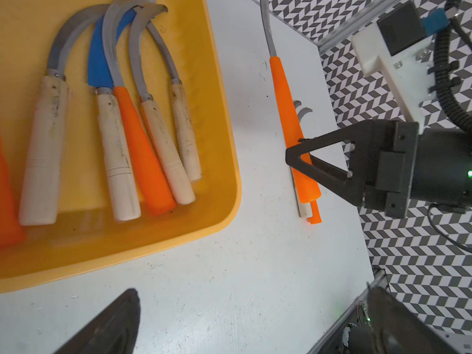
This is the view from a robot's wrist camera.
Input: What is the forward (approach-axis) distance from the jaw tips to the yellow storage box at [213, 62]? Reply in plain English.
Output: The yellow storage box at [213, 62] is 257 mm ahead.
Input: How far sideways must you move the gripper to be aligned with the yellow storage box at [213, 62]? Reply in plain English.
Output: Maybe 28 mm to the left.
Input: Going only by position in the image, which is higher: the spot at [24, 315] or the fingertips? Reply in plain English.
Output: In the image, the fingertips appear higher than the spot at [24, 315].
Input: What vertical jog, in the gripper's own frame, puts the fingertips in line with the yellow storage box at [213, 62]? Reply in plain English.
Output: Target offset 57 mm up.
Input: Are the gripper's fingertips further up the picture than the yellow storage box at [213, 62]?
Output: No.
